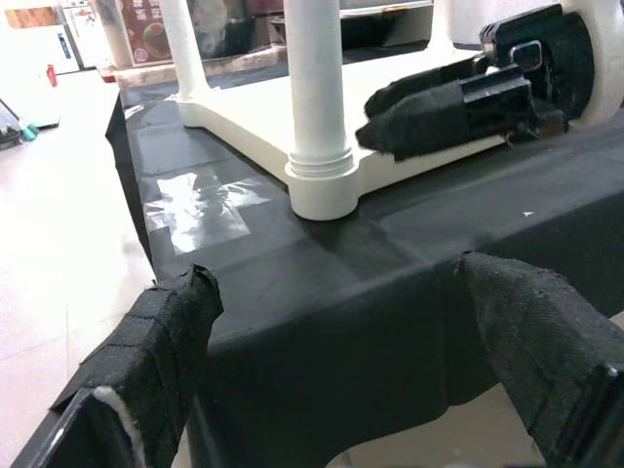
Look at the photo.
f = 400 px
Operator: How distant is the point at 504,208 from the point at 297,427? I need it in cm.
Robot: ~19 cm
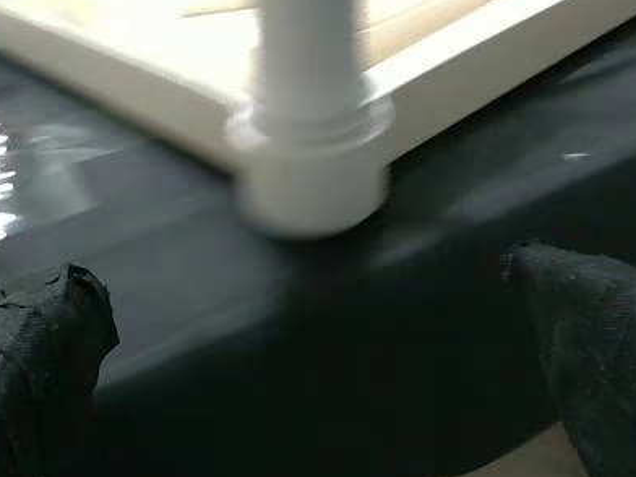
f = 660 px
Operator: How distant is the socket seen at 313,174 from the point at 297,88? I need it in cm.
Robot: ~3 cm
